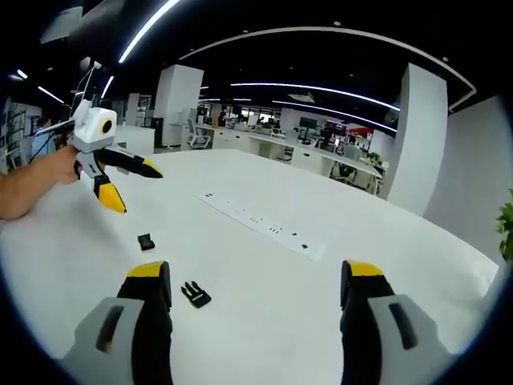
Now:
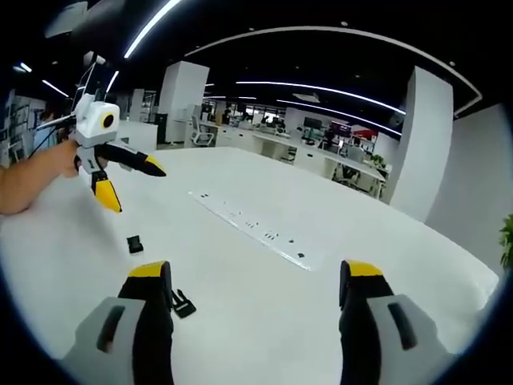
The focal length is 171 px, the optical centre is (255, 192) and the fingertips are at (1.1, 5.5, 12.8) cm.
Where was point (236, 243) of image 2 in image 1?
[242, 237]
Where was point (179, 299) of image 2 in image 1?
[194, 290]
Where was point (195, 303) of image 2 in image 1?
[210, 293]
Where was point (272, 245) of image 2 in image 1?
[276, 238]
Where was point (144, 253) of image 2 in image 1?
[154, 250]
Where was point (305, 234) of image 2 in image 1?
[307, 228]
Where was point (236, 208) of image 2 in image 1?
[241, 206]
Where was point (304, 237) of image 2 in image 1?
[305, 231]
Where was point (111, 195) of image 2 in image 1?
[114, 197]
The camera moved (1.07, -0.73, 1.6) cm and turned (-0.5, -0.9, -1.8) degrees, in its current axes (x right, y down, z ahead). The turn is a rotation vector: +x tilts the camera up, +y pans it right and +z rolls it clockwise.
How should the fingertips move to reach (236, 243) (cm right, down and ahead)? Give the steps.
In image 1: (242, 237)
Lens distortion: small
Corrected for the turn = (242, 237) rotated by (0.5, 0.9, 1.8) degrees = (243, 235)
Disparity in y = 235 - 243 = -8 px, too small to triangulate
Estimated depth ≈ 24.1 cm
Right of the camera ≈ -2.9 cm
Down from the camera ≈ 7.5 cm
From the fingertips = (right, down, depth) - fingertips = (-2.9, 7.5, 24.1) - (1.1, 5.5, 12.8) = (-4.0, 2.0, 11.3) cm
If I closed now, would that point be between the fingertips? no
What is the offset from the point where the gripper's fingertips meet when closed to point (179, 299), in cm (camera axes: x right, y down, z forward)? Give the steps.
In image 1: (194, 290)
Lens distortion: too large to triangulate
Estimated depth ≈ 13.3 cm
Right of the camera ≈ -7.6 cm
Down from the camera ≈ 10.7 cm
From the fingertips = (right, down, depth) - fingertips = (-7.6, 10.7, 13.3) - (1.1, 5.5, 12.8) = (-8.7, 5.2, 0.5) cm
If I closed now, would that point be between the fingertips? no
